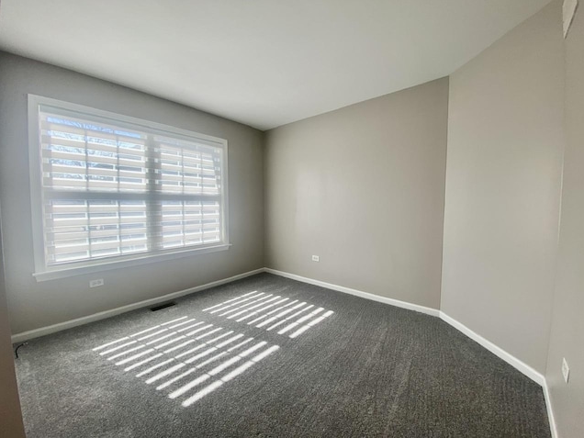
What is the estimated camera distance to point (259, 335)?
2.37 meters

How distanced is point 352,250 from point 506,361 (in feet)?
6.28

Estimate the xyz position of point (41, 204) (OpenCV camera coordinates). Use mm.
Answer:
(-2514, -148, 2318)

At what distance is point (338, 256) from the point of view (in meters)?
3.61

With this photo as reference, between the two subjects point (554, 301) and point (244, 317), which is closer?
point (554, 301)

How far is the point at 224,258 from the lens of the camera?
3977 millimetres

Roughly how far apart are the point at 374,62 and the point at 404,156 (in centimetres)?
114

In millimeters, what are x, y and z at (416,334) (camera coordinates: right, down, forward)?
(1280, 1190, 2363)

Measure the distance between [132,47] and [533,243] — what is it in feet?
12.4

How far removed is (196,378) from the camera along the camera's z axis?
1778mm

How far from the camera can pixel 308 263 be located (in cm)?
399

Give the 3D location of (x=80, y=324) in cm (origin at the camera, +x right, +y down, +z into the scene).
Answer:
(-235, 117, 256)

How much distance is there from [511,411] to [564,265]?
39.3 inches

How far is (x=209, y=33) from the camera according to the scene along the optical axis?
6.34 ft

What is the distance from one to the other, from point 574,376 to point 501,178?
1495 millimetres

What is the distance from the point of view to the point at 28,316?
2.28 m

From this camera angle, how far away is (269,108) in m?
3.47

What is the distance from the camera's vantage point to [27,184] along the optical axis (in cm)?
224

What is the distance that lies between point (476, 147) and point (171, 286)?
160 inches

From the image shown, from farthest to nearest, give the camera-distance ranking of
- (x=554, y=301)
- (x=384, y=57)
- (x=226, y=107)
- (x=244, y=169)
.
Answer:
(x=244, y=169)
(x=226, y=107)
(x=384, y=57)
(x=554, y=301)

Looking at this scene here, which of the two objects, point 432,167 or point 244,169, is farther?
point 244,169

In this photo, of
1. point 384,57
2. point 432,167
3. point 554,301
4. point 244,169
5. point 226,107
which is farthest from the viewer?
point 244,169

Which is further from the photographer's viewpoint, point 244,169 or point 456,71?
point 244,169
